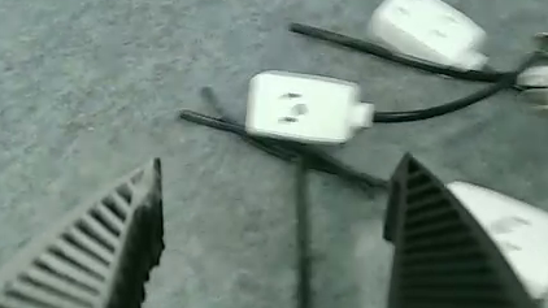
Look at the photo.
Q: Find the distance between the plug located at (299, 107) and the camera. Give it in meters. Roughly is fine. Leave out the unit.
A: 0.28
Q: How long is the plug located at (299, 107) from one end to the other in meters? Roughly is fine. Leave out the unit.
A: 0.06
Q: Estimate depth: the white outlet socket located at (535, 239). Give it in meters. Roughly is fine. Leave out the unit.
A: 0.23
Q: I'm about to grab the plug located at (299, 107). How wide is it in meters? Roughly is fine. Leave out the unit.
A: 0.03
